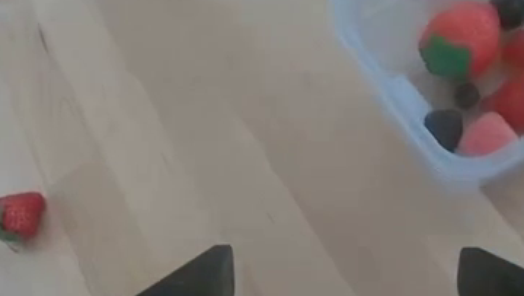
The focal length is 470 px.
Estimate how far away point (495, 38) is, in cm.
26.2
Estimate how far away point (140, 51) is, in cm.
35.3
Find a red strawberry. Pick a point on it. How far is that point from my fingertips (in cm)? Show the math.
Where the fingertips would meet: pixel (356, 273), depth ≈ 10.9 cm
Red strawberry: pixel (9, 217), depth ≈ 30.6 cm
Ahead = object depth − fingertip depth = 30.6 − 10.9 = 19.7 cm
Right of the fingertips ≈ -20.8 cm
Down from the fingertips ≈ -0.2 cm
Distance = √(ahead² + right² + down²) = √(19.7² + (-20.8)² + (-0.2)²) = 28.6 cm
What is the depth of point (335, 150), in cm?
30.0
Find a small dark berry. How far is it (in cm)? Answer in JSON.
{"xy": [467, 96], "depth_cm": 28.3}
